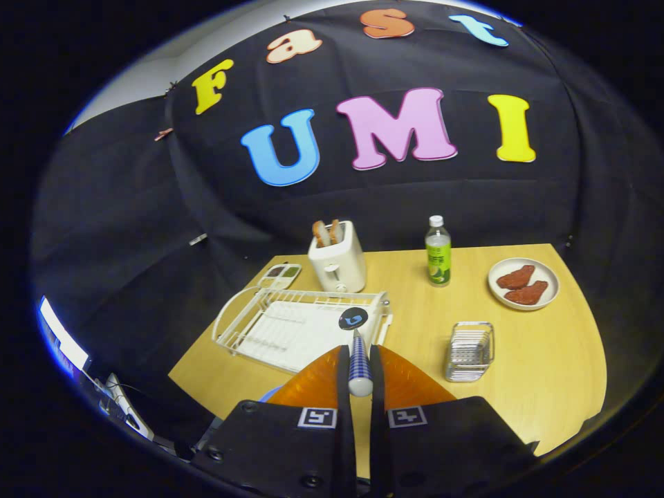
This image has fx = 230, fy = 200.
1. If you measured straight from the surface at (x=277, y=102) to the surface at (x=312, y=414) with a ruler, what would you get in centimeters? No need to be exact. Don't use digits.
ninety-one centimetres
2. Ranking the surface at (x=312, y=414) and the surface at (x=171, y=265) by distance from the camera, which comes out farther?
the surface at (x=171, y=265)
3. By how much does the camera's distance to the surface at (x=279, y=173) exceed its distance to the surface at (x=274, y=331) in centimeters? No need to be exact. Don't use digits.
twenty-six centimetres
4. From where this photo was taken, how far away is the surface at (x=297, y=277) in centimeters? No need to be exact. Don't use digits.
seventy-seven centimetres
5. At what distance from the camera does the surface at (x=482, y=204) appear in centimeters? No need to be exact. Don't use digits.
sixty-two centimetres
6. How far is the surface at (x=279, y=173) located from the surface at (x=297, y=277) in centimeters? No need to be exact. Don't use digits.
forty-four centimetres
